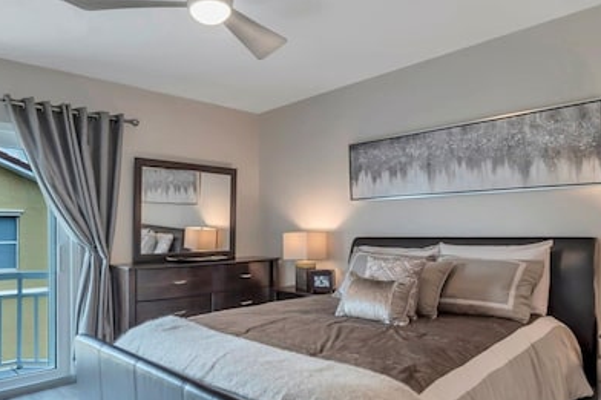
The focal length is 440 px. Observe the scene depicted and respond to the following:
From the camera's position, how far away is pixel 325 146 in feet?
14.0

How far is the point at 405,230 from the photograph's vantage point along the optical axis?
3.64m

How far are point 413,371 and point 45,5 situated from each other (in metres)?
2.69

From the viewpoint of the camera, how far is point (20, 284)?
340 cm

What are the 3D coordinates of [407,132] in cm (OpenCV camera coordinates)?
(83, -53, 367)

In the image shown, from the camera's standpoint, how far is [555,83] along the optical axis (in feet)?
9.84

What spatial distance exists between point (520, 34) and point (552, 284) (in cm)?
164

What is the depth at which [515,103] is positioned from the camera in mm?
3158

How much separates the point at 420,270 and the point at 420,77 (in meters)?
1.66

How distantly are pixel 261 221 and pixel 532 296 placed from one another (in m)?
2.83

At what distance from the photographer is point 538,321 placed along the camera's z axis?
102 inches

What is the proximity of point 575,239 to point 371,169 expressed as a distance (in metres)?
1.56

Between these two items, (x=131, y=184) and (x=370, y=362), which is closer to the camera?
(x=370, y=362)

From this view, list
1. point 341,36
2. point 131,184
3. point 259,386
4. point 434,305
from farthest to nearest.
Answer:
point 131,184 → point 341,36 → point 434,305 → point 259,386

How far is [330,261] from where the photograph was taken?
163 inches

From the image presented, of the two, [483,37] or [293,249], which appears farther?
[293,249]

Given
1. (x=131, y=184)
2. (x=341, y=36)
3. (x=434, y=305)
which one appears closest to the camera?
(x=434, y=305)

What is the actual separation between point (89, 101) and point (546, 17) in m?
3.34

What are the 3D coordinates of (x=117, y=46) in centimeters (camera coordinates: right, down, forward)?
(-129, -107, 306)

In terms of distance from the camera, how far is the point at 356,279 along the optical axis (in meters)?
2.65

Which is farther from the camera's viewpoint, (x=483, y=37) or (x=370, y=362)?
(x=483, y=37)

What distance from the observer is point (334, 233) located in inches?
163

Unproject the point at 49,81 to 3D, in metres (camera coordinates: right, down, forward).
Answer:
(-1.98, -0.93, 3.38)
